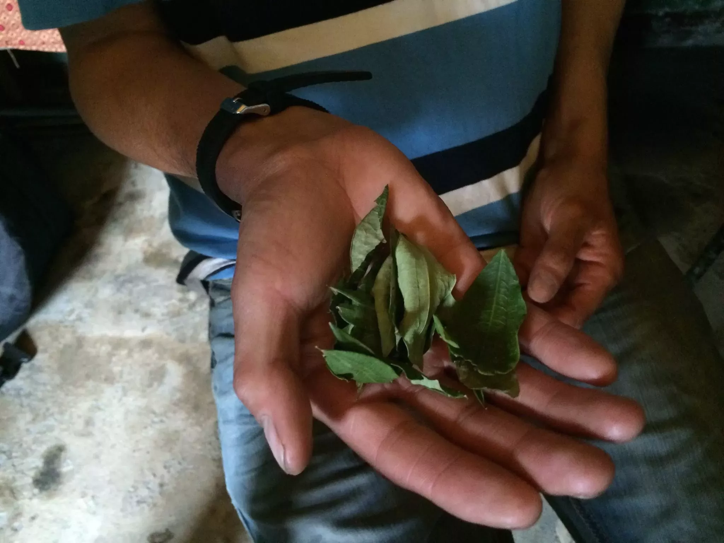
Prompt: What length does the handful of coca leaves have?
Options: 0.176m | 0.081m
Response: 0.081m

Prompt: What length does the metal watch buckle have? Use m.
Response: 0.020m

